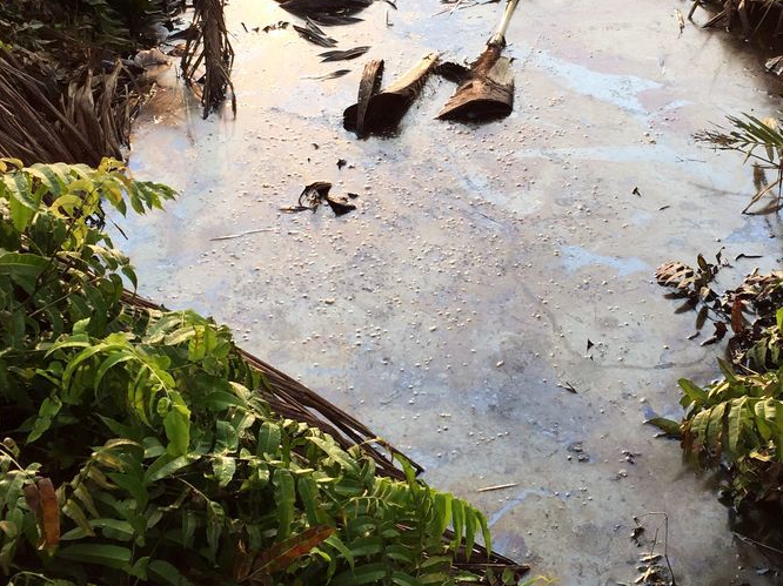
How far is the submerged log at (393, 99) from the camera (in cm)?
348.8
